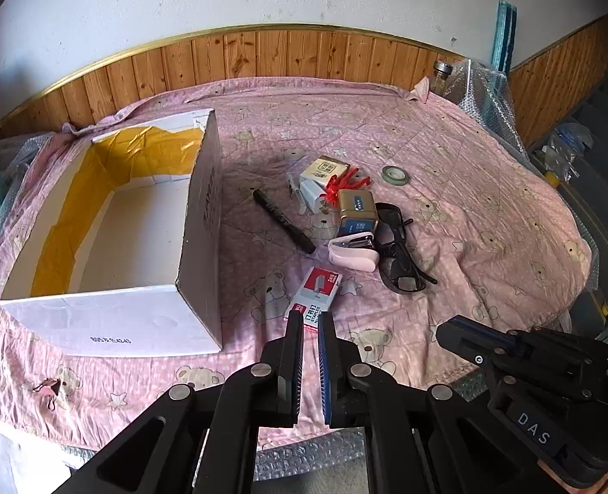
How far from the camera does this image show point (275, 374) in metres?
0.08

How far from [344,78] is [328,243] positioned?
26.91 inches

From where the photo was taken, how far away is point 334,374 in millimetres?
79

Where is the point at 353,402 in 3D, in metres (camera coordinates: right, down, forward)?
(0.015, 0.047, 0.069)

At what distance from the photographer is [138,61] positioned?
1.639ft

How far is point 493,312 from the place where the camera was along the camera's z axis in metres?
0.27

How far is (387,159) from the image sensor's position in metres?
0.48

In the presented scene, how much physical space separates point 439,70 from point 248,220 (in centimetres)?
84.1

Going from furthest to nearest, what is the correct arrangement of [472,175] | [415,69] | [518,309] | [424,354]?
1. [415,69]
2. [472,175]
3. [518,309]
4. [424,354]

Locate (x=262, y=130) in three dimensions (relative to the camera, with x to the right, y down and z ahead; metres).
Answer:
(-0.089, -0.250, 0.522)

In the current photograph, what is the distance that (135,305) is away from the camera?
0.15 m

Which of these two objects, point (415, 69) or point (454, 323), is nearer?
point (454, 323)

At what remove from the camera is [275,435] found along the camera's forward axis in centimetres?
18.4

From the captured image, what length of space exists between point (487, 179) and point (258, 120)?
549 millimetres

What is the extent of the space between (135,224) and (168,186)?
0.09 meters

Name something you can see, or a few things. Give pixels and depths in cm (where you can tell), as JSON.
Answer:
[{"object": "white cardboard box", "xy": [198, 226]}, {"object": "pink bear-print sheet", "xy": [458, 174], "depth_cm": 47.2}]

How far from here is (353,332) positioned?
0.26 m

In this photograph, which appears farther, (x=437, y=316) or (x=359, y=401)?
(x=437, y=316)
